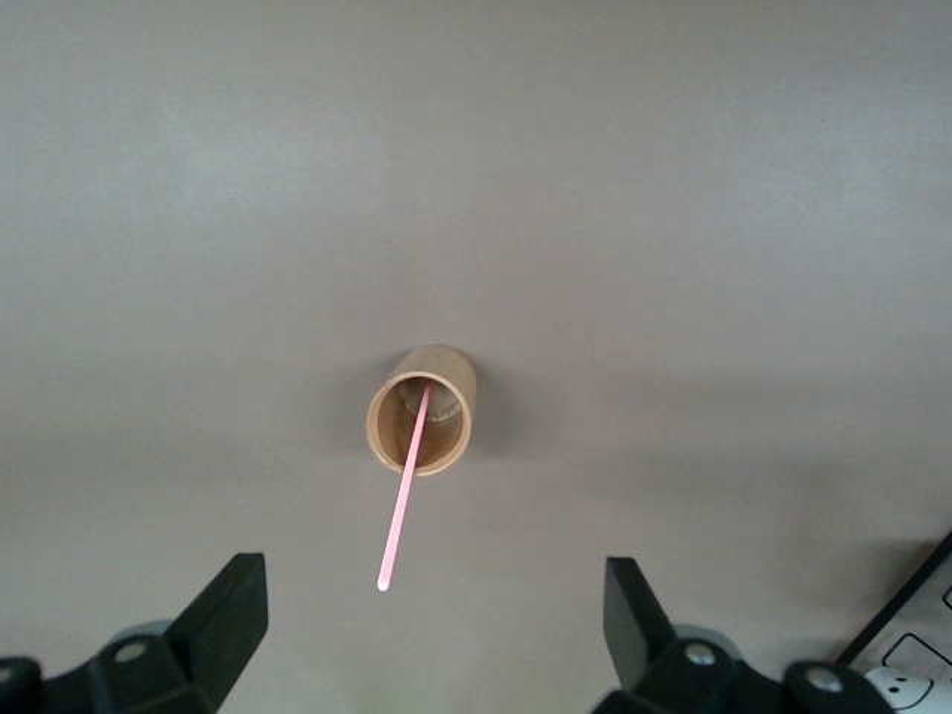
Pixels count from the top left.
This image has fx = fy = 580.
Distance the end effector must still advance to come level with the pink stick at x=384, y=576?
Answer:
7.8 inches in the pointing direction.
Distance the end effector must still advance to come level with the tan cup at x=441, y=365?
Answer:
12.0 inches in the pointing direction.
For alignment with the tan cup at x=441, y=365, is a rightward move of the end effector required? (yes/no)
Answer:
no
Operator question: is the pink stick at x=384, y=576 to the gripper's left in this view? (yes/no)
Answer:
yes
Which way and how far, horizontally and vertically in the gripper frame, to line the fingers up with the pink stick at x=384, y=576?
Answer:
Shift 1.9 inches left and 4.1 inches down.
